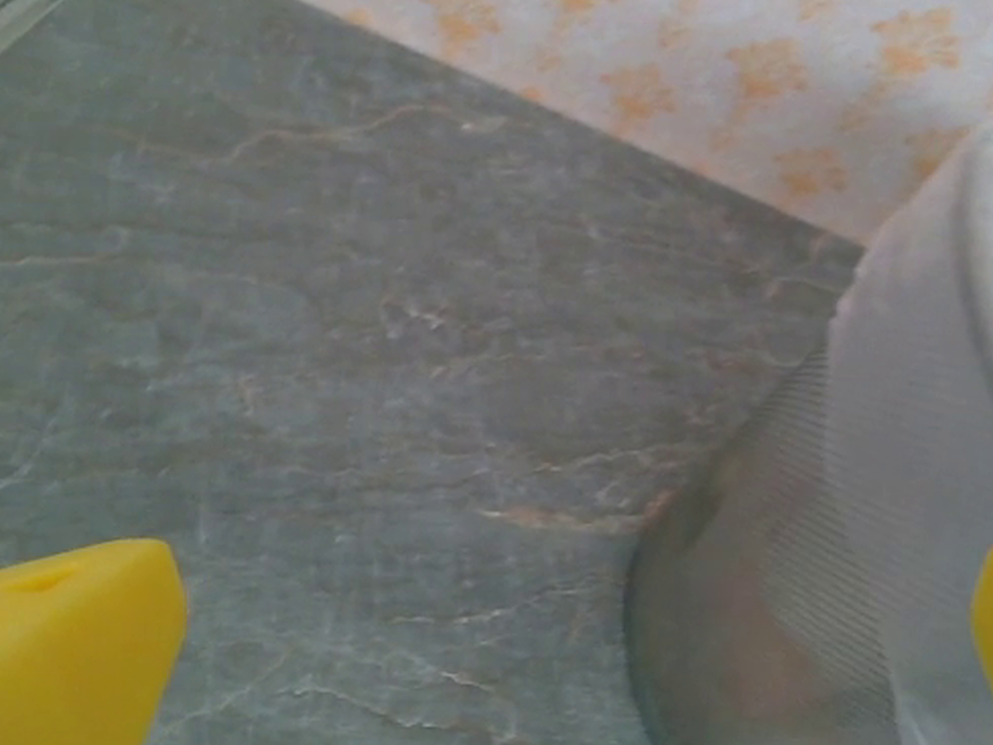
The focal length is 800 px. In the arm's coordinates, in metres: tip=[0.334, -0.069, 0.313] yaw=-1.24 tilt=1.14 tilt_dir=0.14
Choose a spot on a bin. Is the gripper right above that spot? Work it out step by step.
Bin: pixel (983, 467)
Where the gripper would land: below the picture
Offset right in the picture: about 0.112 m
Offset up in the picture: about 0.047 m
Picture right, in the arm's axes = (cos(yaw), sin(yaw)) = (cos(-1.24), sin(-1.24)) = (0.325, -0.946)
Picture up, in the arm's axes = (-sin(yaw), cos(yaw)) = (0.946, 0.325)
Move = offset right * picture right + offset up * picture up = 0.112 * (0.325, -0.946) + 0.047 * (0.946, 0.325) = (0.081, -0.091) m
New position = tip + move = (0.334, -0.069) + (0.081, -0.091) = (0.415, -0.160) m
Distance to move = sqrt(0.081^2 + (-0.091)^2) = 0.122 m
Lined up (within 0.02 m)? 0.122 >= 0.02, so no
